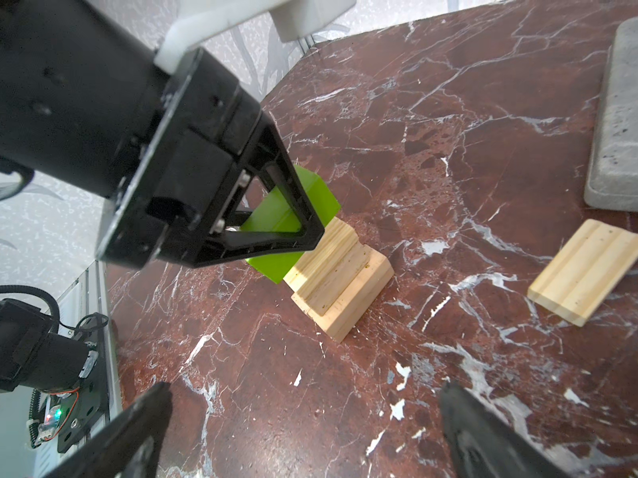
<question>Need to know how much deeper the spot at pixel (x=109, y=279) is than the spot at pixel (x=618, y=246).
1. 33.7 inches 2. 21.3 inches 3. 13.5 inches</question>
<answer>3.</answer>
<question>Estimate depth: the spot at pixel (x=110, y=224).
1. 4.3 inches 2. 2.8 inches 3. 6.5 inches</question>
<answer>2.</answer>
<question>how far apart the spot at pixel (x=523, y=194) and the spot at pixel (x=618, y=246)
1. 0.5 inches 2. 1.5 inches 3. 0.8 inches 4. 2.8 inches</question>
<answer>4.</answer>
<question>what depth is the spot at pixel (x=523, y=194) at
1. 5.5 inches 2. 9.1 inches 3. 3.4 inches 4. 2.1 inches</question>
<answer>2.</answer>
<question>Compared with the spot at pixel (x=501, y=61), is the spot at pixel (x=349, y=435) farther from the camera?
1. Yes 2. No</question>
<answer>2.</answer>
<question>What distance is the spot at pixel (x=545, y=273) from the camera at?
1. 11.7 inches 2. 7.1 inches 3. 4.3 inches 4. 2.6 inches</question>
<answer>2.</answer>
<question>In the actual world, the spot at pixel (x=109, y=279) is how far from the spot at pixel (x=501, y=61)?
1. 13.4 inches 2. 28.1 inches</question>
<answer>2.</answer>
<question>Distance between the spot at pixel (x=349, y=435) and the spot at pixel (x=110, y=224) please
1. 3.9 inches 2. 7.7 inches 3. 29.7 inches 4. 15.2 inches</question>
<answer>2.</answer>
